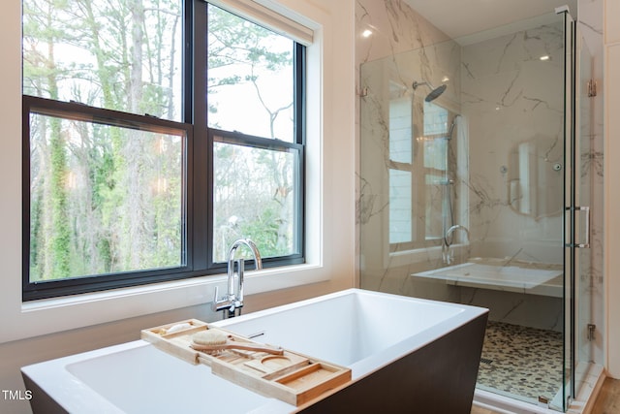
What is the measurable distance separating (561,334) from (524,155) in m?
1.17

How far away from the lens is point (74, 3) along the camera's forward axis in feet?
5.87

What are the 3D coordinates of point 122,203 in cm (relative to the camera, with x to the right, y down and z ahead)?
(-88, -2, 192)

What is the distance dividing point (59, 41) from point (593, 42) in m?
3.27

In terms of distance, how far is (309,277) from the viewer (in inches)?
106

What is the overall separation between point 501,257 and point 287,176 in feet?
5.26

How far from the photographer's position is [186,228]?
7.09 feet

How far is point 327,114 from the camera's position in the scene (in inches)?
115

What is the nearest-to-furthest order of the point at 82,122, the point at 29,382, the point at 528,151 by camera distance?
the point at 29,382 → the point at 82,122 → the point at 528,151

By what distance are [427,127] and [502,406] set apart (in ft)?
6.05

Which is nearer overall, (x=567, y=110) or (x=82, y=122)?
(x=82, y=122)

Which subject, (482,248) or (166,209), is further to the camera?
(482,248)

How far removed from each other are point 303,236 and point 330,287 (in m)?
0.42

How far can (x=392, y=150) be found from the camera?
3021 mm

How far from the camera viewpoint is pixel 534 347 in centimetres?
268

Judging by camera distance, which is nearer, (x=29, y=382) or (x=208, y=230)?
(x=29, y=382)

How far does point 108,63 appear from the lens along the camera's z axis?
1.89m

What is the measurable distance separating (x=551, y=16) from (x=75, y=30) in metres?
2.50

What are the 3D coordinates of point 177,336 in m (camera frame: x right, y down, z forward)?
(-0.48, 0.47, 1.47)

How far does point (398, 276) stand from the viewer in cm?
298

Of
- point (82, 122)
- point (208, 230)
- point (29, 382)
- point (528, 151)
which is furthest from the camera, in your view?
point (528, 151)

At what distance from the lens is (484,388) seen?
2391 millimetres

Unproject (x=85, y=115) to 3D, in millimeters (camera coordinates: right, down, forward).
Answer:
(-982, -399, 1791)
